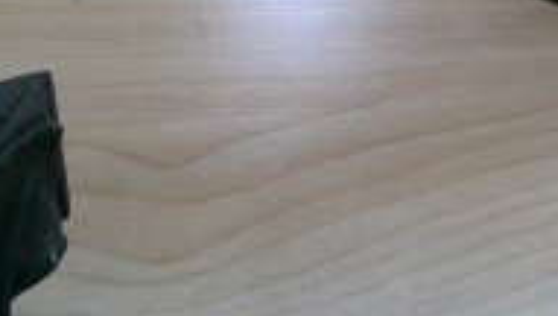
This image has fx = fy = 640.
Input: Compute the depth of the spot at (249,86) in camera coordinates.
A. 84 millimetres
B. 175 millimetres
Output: B. 175 millimetres
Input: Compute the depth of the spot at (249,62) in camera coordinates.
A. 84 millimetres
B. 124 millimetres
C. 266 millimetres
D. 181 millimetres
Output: D. 181 millimetres
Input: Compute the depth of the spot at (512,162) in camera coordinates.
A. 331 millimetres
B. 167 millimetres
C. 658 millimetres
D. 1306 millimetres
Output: B. 167 millimetres
